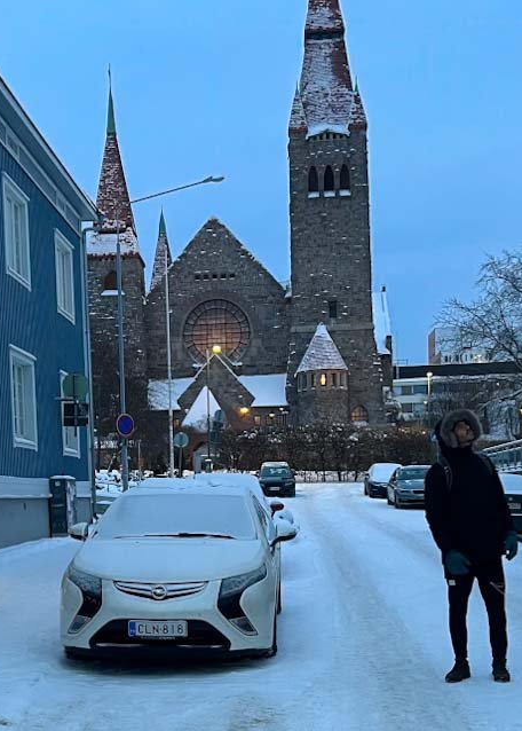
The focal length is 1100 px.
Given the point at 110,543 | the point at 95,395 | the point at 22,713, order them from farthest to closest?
the point at 95,395, the point at 110,543, the point at 22,713

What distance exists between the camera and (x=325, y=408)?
68361mm

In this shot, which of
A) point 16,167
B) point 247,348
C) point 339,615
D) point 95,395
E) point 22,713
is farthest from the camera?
point 247,348

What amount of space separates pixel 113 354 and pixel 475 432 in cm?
6313

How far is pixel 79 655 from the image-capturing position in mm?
7667

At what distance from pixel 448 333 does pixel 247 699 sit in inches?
1963

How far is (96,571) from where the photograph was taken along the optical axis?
25.2ft

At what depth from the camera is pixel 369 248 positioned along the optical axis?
73007 millimetres

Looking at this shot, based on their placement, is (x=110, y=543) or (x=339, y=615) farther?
(x=339, y=615)

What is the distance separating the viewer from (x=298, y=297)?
7289 cm

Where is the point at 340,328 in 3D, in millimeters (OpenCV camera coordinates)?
(5194, -2439, 72169)

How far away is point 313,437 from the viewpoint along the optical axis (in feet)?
179

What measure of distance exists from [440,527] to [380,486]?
99.7 ft

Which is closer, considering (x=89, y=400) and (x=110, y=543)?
(x=110, y=543)

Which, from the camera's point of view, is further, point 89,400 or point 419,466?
point 419,466

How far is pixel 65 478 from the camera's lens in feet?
69.5

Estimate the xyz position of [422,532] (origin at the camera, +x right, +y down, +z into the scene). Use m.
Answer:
(3.12, 3.21, 21.38)

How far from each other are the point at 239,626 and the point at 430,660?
1428 millimetres

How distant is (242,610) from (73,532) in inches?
109

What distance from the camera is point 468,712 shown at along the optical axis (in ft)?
20.7

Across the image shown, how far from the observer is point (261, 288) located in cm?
7577

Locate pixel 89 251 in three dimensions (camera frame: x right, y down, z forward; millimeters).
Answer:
(-11645, -7752, 74198)

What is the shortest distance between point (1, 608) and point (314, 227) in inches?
2539
